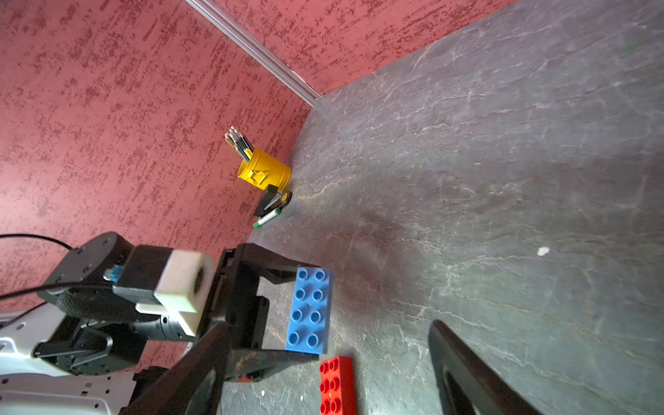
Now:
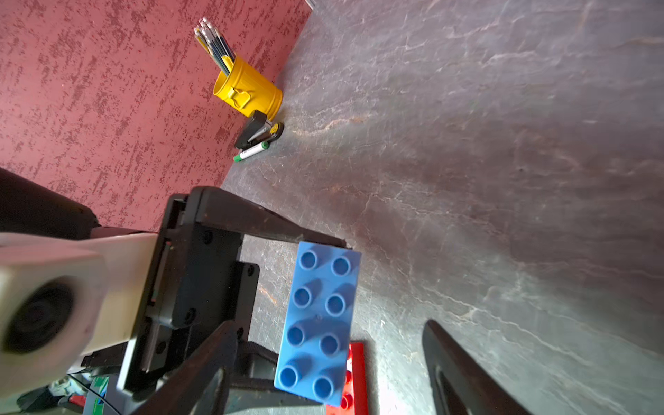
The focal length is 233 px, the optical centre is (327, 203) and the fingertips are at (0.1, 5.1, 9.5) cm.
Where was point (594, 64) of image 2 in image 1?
[476, 128]
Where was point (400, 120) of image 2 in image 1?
[370, 178]
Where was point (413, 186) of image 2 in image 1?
[380, 224]
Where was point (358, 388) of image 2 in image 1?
[346, 395]
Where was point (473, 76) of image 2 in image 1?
[412, 142]
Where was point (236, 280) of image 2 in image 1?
[255, 310]
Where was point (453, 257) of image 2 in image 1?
[408, 272]
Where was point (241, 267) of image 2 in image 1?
[258, 300]
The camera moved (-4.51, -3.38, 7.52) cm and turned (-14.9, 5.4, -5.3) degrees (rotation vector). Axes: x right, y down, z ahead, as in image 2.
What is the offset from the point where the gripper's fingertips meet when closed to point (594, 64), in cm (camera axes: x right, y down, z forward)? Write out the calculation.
Same point in image 1: (476, 128)
Lens distortion: small
Without the rotation = (476, 128) rotated by (14.9, -5.4, 5.3) degrees = (471, 75)
Disparity in x = 471 - 594 = -123 px
Pixels from centre = 471 - 327 = 144 px
Depth = (focal length × move right - pixels from centre × move ahead) / disparity = (233 × (-4.51) - 144 × 7.52) / (-123) = (-1050.83 - 1082.88) / (-123) = -2133.71 / (-123) = 17.3 cm
Right of the camera ≈ 19.9 cm
Down from the camera ≈ -9.6 cm
Offset = (right, down, depth) - fingertips = (19.9, -9.6, 17.3) - (0.1, 5.1, 9.5) = (19.8, -14.7, 7.8) cm
Would the fingertips close on that exact spot? no
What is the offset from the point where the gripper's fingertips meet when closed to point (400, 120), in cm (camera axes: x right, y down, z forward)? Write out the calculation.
Same point in image 1: (370, 178)
Lens distortion: small
Without the rotation = (370, 178) rotated by (14.9, -5.4, 5.3) degrees = (355, 118)
Disparity in x = 355 - 400 = -45 px
Pixels from centre = 355 - 327 = 28 px
Depth = (focal length × move right - pixels from centre × move ahead) / disparity = (233 × (-4.51) - 28 × 7.52) / (-45) = (-1050.83 - 210.56) / (-45) = -1261.39 / (-45) = 28.0 cm
Right of the camera ≈ 8.8 cm
Down from the camera ≈ -9.3 cm
Offset = (right, down, depth) - fingertips = (8.8, -9.3, 28.0) - (0.1, 5.1, 9.5) = (8.7, -14.4, 18.5) cm
Would the fingertips close on that exact spot? no
